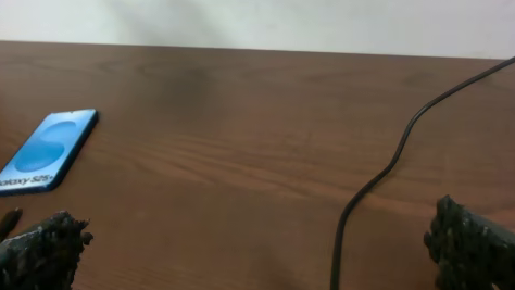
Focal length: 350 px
> How far ahead of the fingertips is the phone at column 33, row 174, measured along the gripper's pointing direction in centimetres?
24.5 cm
> Need the left-right offset of the phone at column 33, row 174 wrt the fingertips. [centimetres]
23.3 cm to the left
